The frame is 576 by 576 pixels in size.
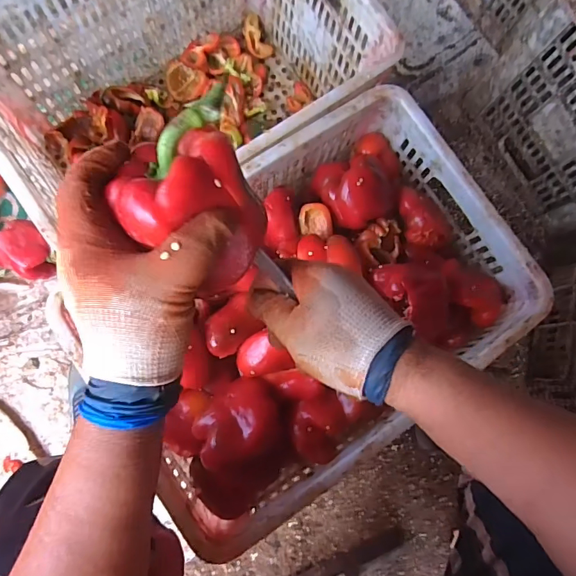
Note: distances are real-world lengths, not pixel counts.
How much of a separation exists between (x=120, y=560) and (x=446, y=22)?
106.2 cm

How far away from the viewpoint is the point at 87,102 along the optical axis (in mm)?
764

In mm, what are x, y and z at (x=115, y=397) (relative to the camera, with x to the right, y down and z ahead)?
(-97, 61, 245)

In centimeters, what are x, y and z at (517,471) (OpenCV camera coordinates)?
(14.3, 11.5, 27.2)

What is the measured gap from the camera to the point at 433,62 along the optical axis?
895mm

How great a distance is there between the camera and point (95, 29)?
26.29 inches

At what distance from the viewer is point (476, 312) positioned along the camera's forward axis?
58.3 cm

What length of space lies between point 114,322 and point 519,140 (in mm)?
823

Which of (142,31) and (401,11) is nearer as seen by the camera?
(142,31)

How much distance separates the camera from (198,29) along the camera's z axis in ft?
2.632

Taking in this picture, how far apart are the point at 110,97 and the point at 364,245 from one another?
1.776ft

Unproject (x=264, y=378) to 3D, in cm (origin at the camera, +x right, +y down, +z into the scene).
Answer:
(-2.7, 10.5, 50.4)

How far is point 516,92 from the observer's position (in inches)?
29.70

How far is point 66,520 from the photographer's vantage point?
240mm

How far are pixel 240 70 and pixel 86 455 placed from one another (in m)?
0.759

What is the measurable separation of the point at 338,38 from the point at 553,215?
1.654 feet

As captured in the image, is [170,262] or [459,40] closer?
[170,262]

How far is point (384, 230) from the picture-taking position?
57.2cm

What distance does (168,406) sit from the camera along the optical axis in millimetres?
271

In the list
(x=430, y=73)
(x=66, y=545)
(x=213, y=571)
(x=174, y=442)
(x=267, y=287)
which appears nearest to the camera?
(x=66, y=545)

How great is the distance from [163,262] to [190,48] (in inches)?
28.73

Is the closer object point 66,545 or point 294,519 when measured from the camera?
point 66,545

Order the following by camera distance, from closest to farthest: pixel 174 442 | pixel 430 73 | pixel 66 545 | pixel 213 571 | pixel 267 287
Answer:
pixel 66 545 → pixel 267 287 → pixel 174 442 → pixel 213 571 → pixel 430 73
